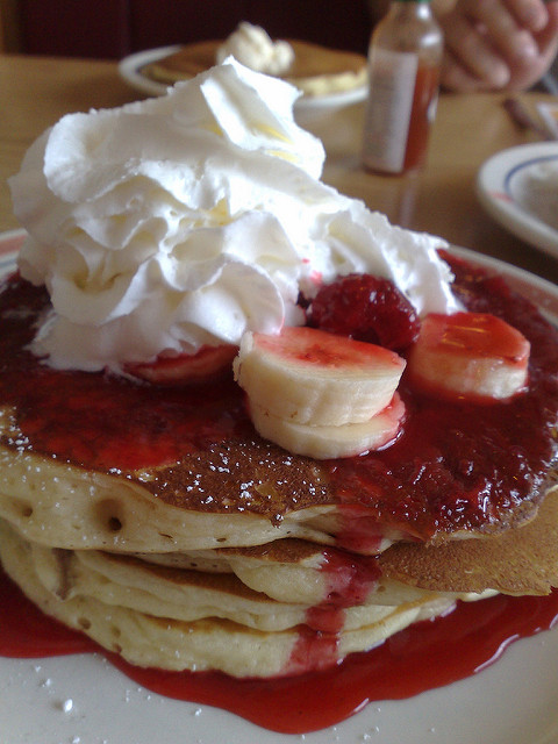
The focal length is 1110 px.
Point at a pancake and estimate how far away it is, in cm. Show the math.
Position in the image: (301, 72)
Edges: (145, 65), (364, 70)
Apparent span = √((364 - 145)² + (70 - 65)²) = 219 px
Real span ≈ 21.1 cm
Depth = focal length · real span / apparent span = 1110 · 21.1 / 219 = 106.9 cm
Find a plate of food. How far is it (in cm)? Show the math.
Position in the image: (298, 68)
Edges: (121, 61), (365, 74)
Apparent span = √((365 - 121)² + (74 - 61)²) = 244 px
Real span ≈ 23.5 cm
Depth = focal length · real span / apparent span = 1110 · 23.5 / 244 = 106.9 cm
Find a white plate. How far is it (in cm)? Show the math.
Position in the image: (156, 87)
Edges: (119, 66), (363, 99)
Apparent span = √((363 - 119)² + (99 - 66)²) = 246 px
Real span ≈ 22.4 cm
Depth = focal length · real span / apparent span = 1110 · 22.4 / 246 = 101.1 cm
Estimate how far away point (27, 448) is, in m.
0.521
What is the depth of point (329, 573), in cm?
53.1
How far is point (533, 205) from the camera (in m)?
0.829
